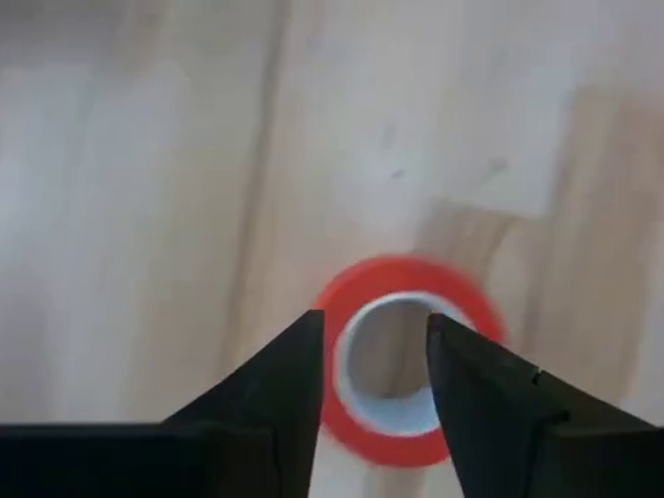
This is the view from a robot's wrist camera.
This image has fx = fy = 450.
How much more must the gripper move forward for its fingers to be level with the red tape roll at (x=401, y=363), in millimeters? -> 34
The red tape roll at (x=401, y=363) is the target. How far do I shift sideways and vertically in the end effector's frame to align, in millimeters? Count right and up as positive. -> (+12, -32)
